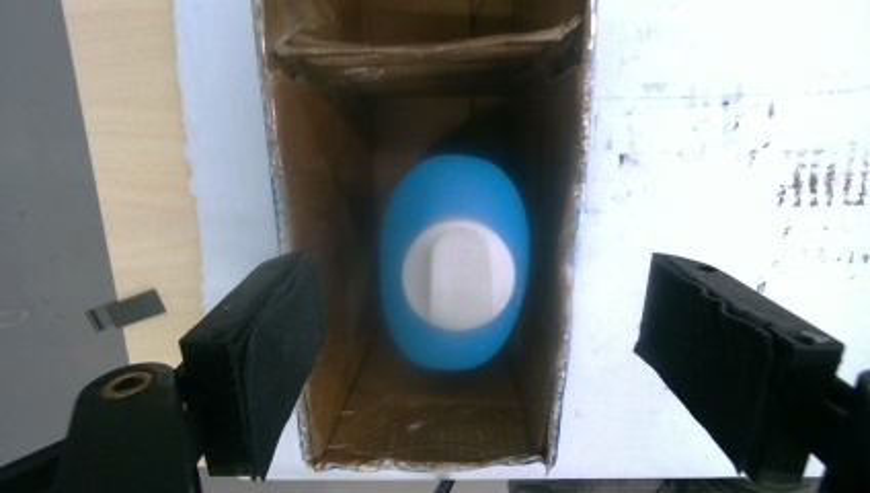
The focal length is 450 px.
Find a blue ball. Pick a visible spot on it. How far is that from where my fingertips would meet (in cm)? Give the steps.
Where the fingertips would meet: at (475, 272), depth ≈ 11.2 cm
Blue ball: at (454, 233), depth ≈ 12.1 cm
Ahead = object depth - fingertip depth = 12.1 - 11.2 = 0.9 cm
Right of the fingertips ≈ -0.5 cm
Down from the fingertips ≈ -1.0 cm
Distance = sqrt(ahead^2 + right^2 + down^2) = sqrt(0.9^2 + (-0.5)^2 + (-1.0)^2) = 1.4 cm
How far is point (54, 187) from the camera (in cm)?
88.6
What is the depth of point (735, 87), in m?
0.293
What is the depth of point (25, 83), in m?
0.852
